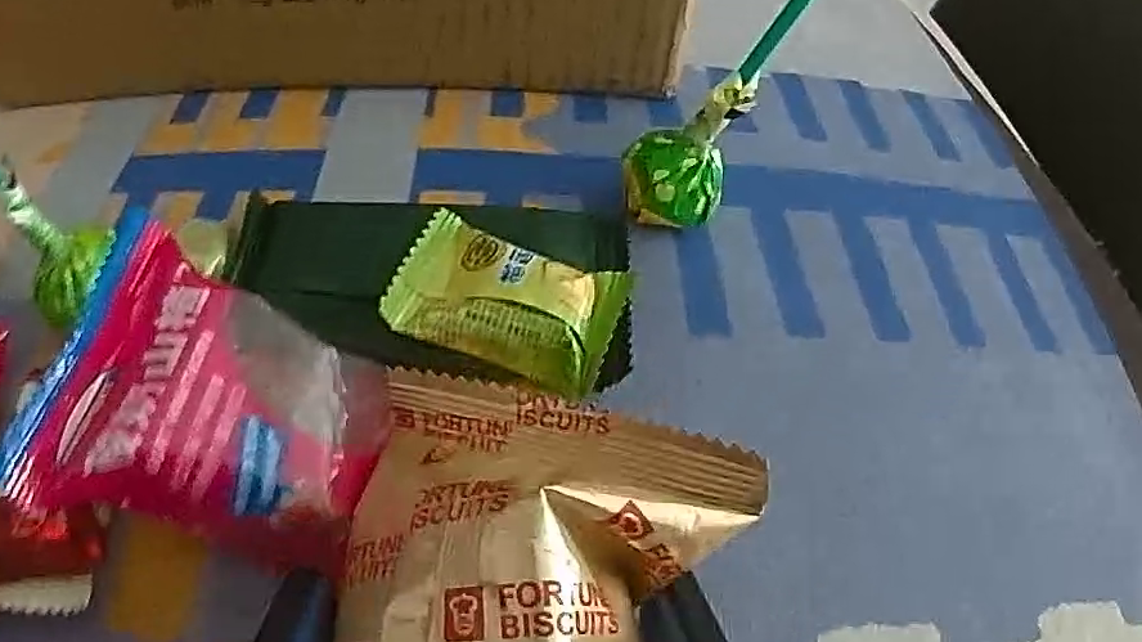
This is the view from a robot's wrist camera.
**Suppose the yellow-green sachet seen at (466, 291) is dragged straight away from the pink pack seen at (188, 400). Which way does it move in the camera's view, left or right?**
right

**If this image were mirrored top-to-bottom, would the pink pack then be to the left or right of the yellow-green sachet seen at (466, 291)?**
left

